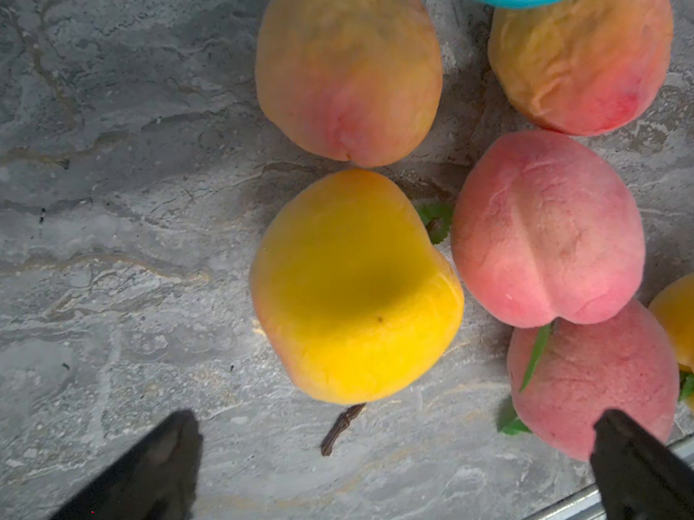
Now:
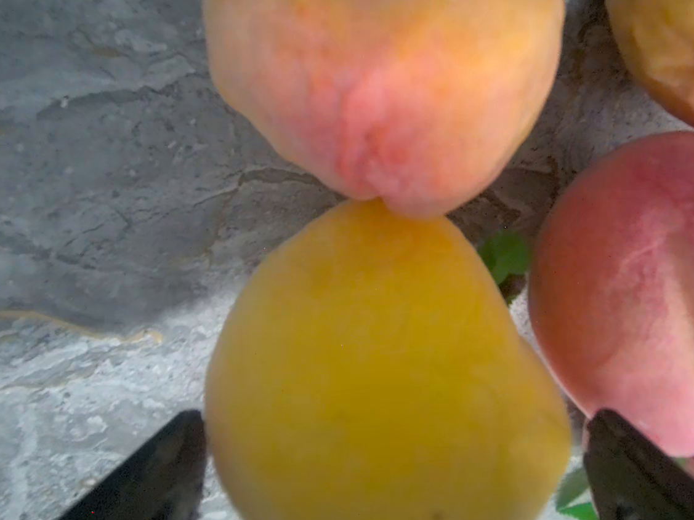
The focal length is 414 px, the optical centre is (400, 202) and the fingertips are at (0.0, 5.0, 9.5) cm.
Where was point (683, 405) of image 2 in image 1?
[526, 280]
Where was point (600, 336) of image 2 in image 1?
[481, 245]
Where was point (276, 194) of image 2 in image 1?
[287, 179]
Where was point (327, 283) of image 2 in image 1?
[320, 204]
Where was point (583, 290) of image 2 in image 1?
[472, 220]
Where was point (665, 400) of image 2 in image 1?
[517, 278]
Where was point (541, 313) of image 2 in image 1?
[455, 244]
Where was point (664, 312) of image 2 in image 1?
[510, 224]
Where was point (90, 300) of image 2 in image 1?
[164, 250]
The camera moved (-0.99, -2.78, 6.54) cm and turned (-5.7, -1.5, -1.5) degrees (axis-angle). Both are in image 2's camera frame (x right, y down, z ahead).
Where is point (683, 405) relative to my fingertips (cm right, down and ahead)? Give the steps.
Match in image 1: (526, 280)
Lens distortion: small
Corrected for the turn = (526, 280) rotated by (5.7, 1.5, 1.5) degrees = (535, 242)
Parallax in y = 242 − 405 = -163 px
Pixels from centre = 242 − 202 = 40 px
Depth = (focal length × move down − pixels from centre × move ahead) ÷ parallax = (414 × (-2.78) − 40 × 6.54) ÷ (-163) = (-1150.92 − 261.6) ÷ (-163) = -1412.52 ÷ (-163) = 8.7 cm
Right of the camera ≈ 5.9 cm
Down from the camera ≈ 4.0 cm
Offset = (right, down, depth) − fingertips = (5.9, 4.0, 8.7) − (0.0, 5.0, 9.5) = (5.9, -1.0, -0.8) cm
Between the fingers? no
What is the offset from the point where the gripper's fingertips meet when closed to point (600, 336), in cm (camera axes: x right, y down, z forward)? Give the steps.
Match in image 1: (481, 245)
Lens distortion: small
Corrected for the turn = (481, 245) rotated by (5.7, 1.5, 1.5) degrees = (491, 206)
Parallax in y = 206 − 336 = -130 px
Pixels from centre = 206 − 202 = 4 px
Depth = (focal length × move down − pixels from centre × move ahead) ÷ parallax = (414 × (-2.78) − 4 × 6.54) ÷ (-130) = (-1150.92 − 26.16) ÷ (-130) = -1177.08 ÷ (-130) = 9.1 cm
Right of the camera = (x − centre x) × depth ÷ focal length = (600 − 400) × 9.1 ÷ 414 = 4.4 cm
Down from the camera = (y − centre y) × depth ÷ focal length = (336 − 202) × 9.1 ÷ 414 = 2.9 cm
Offset = (right, down, depth) − fingertips = (4.4, 2.9, 9.1) − (0.0, 5.0, 9.5) = (4.4, -2.1, -0.4) cm
Between the fingers? no
